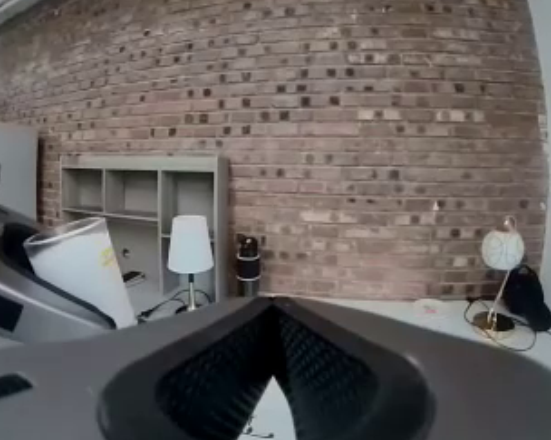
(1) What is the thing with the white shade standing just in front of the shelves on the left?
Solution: It is a small table lamp with a white shade.
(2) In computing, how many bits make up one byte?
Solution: Eight bits
(3) What is the distance between pixel <174, 118> and the cup at <87, 261>, measured point to point?
Solution: Around 1157 millimetres.
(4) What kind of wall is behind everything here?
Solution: It is a brick wall in reddish-brown tones with some darker bricks.
(5) If I drew a straight line from pixel <194, 67> to pixel <48, 178>, how long would it be?
Solution: Around 1186 millimetres.
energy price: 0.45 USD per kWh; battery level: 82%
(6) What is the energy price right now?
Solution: The energy price is 0.45 USD per kWh.
(7) Compared to pixel <191, 209>, how much farther from the lens is pixel <48, 178>?
Solution: Around 227 millimetres.
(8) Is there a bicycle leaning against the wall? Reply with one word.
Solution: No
